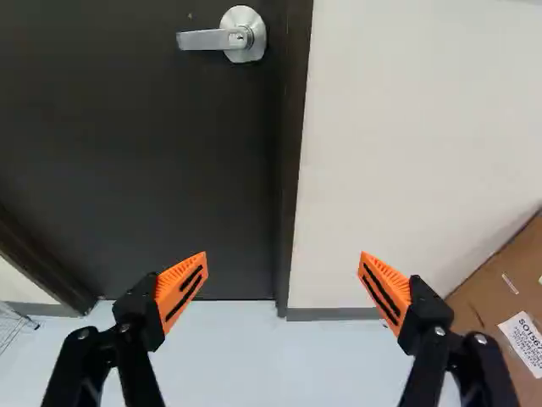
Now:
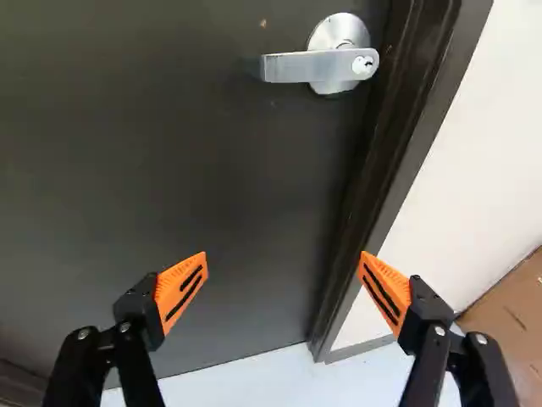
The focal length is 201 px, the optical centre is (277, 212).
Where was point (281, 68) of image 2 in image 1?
[185, 40]
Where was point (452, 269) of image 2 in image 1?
[396, 243]
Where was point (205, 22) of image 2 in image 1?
[152, 16]
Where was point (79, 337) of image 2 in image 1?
on the gripper
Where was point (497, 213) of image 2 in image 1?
[426, 185]
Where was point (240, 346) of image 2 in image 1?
[214, 286]
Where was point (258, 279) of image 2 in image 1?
[218, 220]
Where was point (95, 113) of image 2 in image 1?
[96, 73]
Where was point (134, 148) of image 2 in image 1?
[119, 98]
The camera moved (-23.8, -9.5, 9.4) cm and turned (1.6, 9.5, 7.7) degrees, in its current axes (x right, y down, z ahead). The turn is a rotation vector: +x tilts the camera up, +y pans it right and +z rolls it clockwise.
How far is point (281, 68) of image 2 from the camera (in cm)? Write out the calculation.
Same point in image 1: (185, 40)
Lens distortion: small
With the camera's turn undone = (185, 40) rotated by (-1.6, -9.5, -7.7) degrees = (119, 49)
Disparity in x = 119 - 281 = -162 px
Pixels from centre = 119 - 277 = -158 px
Depth = (focal length × move right - pixels from centre × move ahead) / disparity = (201 × (-23.8) - (-158) × 9.4) / (-162) = (-4783.8 - (-1485.2)) / (-162) = -3298.6 / (-162) = 20.4 cm
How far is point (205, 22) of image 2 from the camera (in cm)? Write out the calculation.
Same point in image 1: (152, 16)
Lens distortion: too large to triangulate
Estimated depth ≈ 21.1 cm
